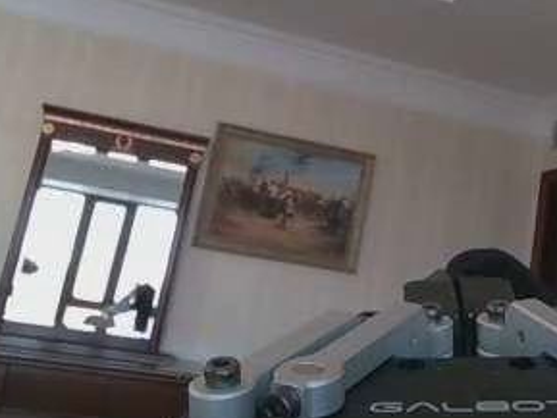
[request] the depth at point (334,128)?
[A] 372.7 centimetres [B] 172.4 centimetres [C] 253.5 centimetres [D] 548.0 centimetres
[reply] A
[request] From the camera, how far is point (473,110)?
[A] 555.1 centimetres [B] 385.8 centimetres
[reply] B
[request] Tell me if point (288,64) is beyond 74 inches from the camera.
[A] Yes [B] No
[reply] A
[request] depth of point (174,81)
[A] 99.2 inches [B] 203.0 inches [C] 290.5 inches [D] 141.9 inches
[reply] D
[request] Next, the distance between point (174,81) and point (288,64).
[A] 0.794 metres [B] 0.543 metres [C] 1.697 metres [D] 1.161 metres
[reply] B
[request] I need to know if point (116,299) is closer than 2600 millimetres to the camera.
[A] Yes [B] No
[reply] B
